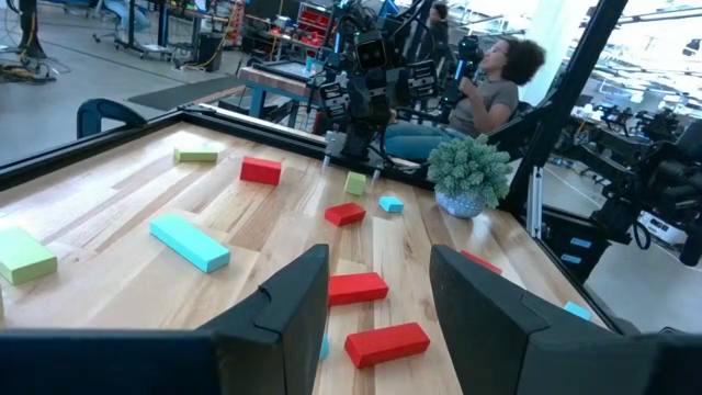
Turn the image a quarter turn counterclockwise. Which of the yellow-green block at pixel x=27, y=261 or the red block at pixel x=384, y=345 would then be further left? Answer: The yellow-green block.
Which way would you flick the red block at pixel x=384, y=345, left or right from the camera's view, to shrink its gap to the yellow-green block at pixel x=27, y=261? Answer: Left.
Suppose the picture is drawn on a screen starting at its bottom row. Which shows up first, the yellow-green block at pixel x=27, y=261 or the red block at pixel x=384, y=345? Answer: The red block.
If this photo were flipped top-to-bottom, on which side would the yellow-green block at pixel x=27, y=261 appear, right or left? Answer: Left.
